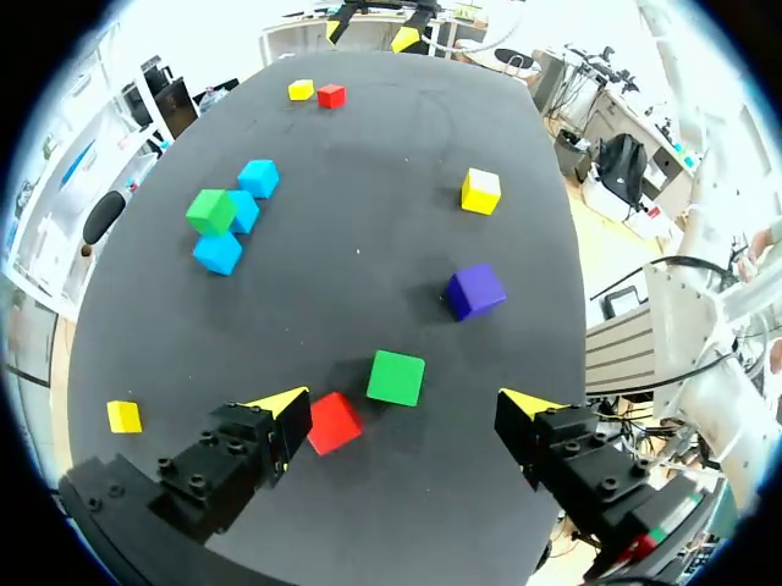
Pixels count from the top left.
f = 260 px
**Taking the top-left corner as the origin, which would have the maximum y pixel coordinate, the purple cube at (473, 292) or the red cube at (337, 426)?
A) the purple cube B) the red cube**
B

**Measuring how far the green cube at (397, 372) is from the small blue cube at (259, 177), with the tape's end hooked on the small blue cube at (259, 177), which way does the tape run across the photo: left or right?
A) left B) right**
B

**If the small blue cube at (259, 177) stays put and the yellow cube at (482, 194) is nudged so they touch, which way is the yellow cube at (482, 194) nudged, right or left, as the camera sees it?
A) right B) left**
B

**To put the red cube at (337, 426) on the opposite side of the yellow cube at (482, 194) in the camera's view, should it be moved left or right?
A) right B) left**
A

**Nudge the purple cube at (473, 292) a little rightward in the picture: are the red cube at (337, 426) and the purple cube at (473, 292) then closer together or further apart?
A) closer together B) further apart**
B

